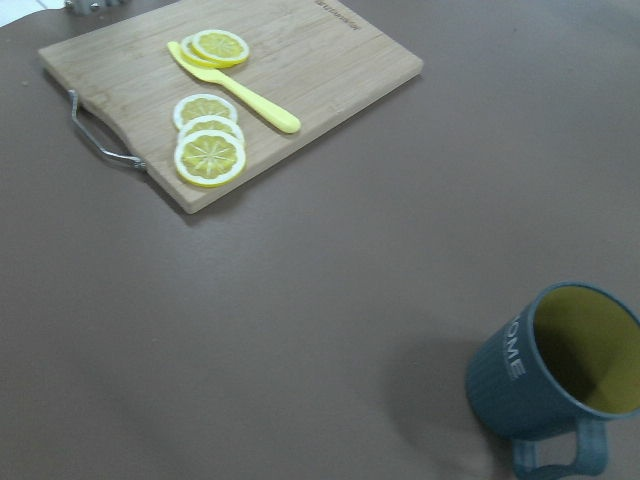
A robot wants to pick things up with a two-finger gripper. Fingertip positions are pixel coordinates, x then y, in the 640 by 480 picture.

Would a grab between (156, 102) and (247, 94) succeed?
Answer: No

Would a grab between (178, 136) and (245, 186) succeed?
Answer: No

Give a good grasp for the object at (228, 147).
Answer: [[165, 141], [255, 138]]

